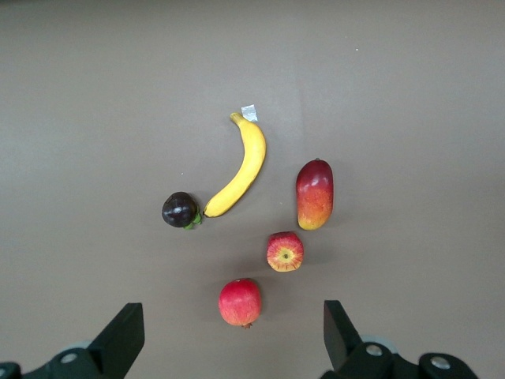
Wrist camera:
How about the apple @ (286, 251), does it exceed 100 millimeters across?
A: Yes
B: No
B
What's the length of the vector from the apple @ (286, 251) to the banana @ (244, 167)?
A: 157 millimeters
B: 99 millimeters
A
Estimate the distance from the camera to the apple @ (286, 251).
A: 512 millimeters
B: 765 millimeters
A
